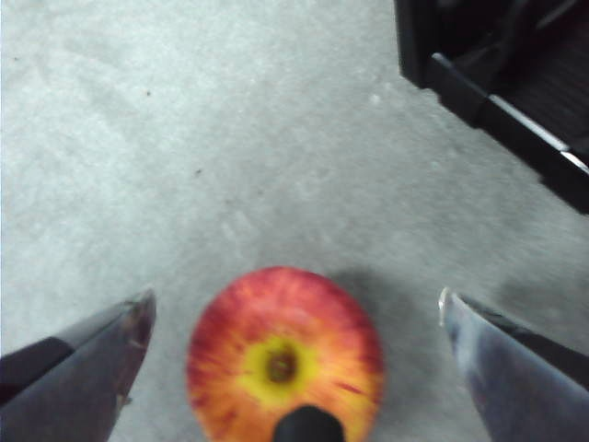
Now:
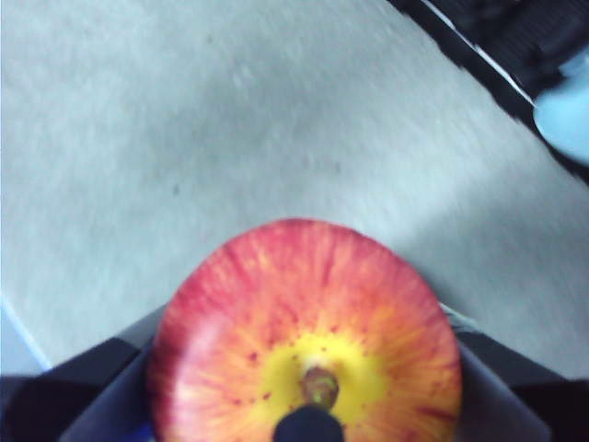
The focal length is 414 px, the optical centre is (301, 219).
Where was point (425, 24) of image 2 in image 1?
[520, 147]
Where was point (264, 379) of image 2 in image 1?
moved
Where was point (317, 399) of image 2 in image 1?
moved
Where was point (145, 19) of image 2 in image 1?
[124, 152]
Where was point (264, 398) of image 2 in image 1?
moved
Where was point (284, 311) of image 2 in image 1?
moved
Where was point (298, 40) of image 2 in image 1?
[317, 174]
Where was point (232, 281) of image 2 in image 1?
moved
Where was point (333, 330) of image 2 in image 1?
moved
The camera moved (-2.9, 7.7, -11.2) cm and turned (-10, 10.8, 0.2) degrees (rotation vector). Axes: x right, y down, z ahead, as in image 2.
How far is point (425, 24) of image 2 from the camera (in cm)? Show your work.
In image 1: (520, 147)
Lens distortion: small
Corrected for the turn = (520, 147) rotated by (10, -10.8, -0.2) degrees = (435, 77)
Shift in y = 77 − 24 = 53 px
Pixels from centre = 77 − 219 = -142 px
Depth = (focal length × move down − pixels from centre × move ahead) / shift = (414 × 7.7 − (-142) × (-11.2)) / 53 = (3187.8 − 1590.4) / 53 = 1597.4 / 53 = 30.1 cm
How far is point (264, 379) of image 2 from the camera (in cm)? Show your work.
In image 1: it moved, so can't triangulate
Depth by eye ≈ 10.0 cm
